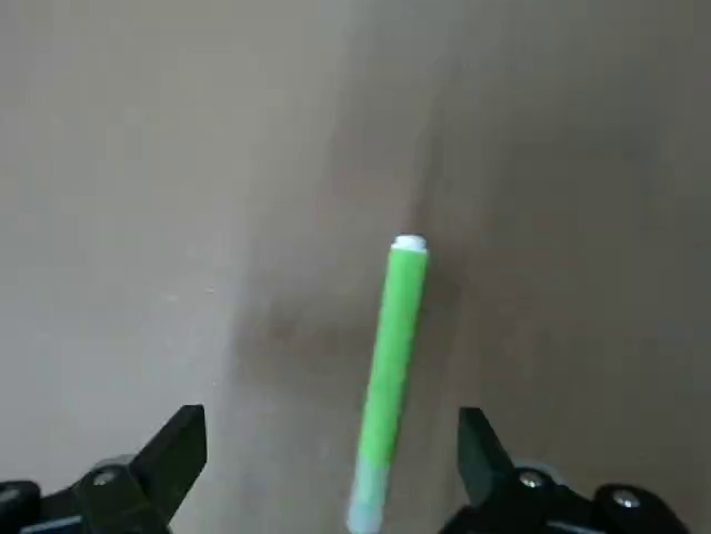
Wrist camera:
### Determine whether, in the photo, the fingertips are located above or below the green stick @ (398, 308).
below

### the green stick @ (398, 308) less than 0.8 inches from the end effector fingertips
no

